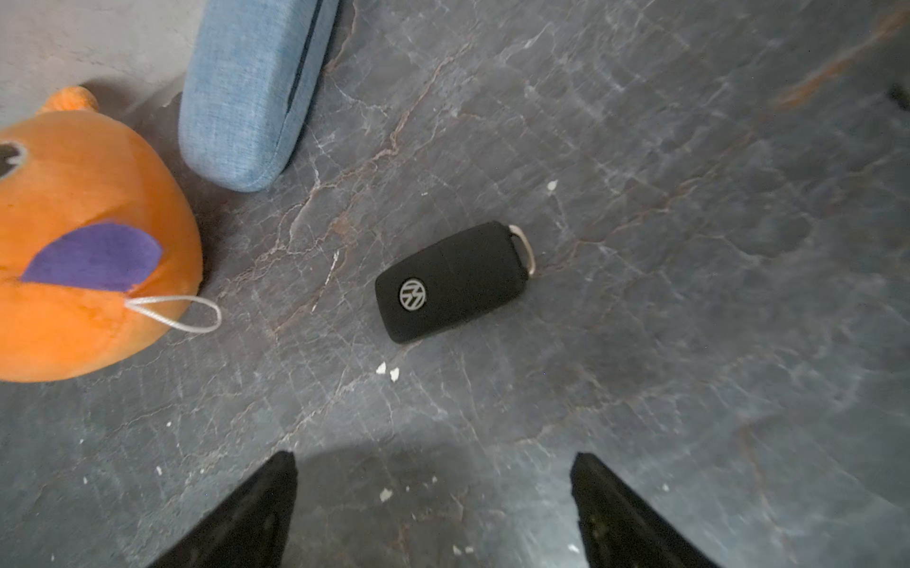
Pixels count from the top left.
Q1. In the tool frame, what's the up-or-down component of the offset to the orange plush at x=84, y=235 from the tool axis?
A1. Looks like 2.0 inches up.

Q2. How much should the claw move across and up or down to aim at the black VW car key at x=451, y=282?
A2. Move the gripper 0.2 inches right and 1.2 inches up.

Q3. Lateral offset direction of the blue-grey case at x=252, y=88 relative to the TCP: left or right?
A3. Left, no doubt.

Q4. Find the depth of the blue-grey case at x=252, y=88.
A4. It's about 6.0 inches away.

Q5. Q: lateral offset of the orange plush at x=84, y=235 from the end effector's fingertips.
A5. Probably 5.2 inches left.

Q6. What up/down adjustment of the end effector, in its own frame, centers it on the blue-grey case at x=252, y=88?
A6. Jog 3.9 inches up.

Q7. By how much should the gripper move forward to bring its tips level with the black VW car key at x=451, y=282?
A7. Estimated 2.2 inches.

